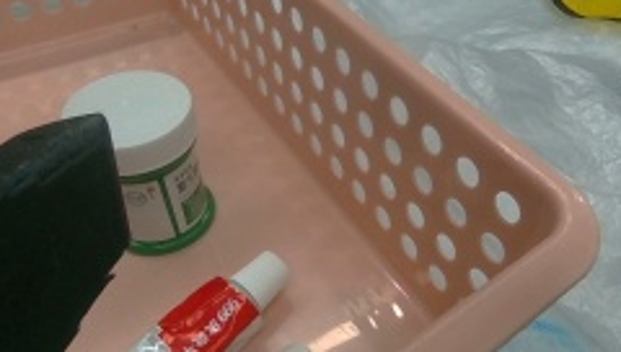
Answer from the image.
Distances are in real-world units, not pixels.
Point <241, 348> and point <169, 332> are 1.0 in apart.
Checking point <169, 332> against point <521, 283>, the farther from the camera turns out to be point <169, 332>.
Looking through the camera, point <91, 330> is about 7.6 in away.
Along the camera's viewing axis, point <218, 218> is 8.8 in out.
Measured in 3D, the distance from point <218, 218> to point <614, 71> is 8.6 in.
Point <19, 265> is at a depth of 2.7 in.
